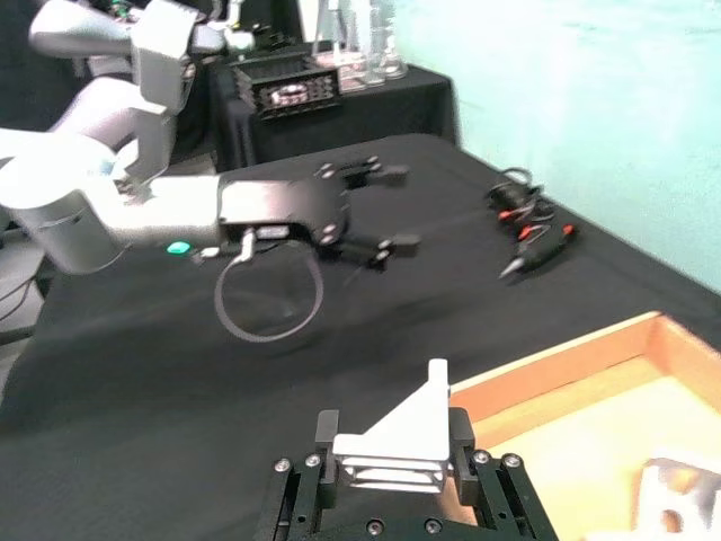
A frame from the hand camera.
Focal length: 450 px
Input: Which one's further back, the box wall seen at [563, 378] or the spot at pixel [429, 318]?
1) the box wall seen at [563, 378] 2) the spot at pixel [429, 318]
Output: 2)
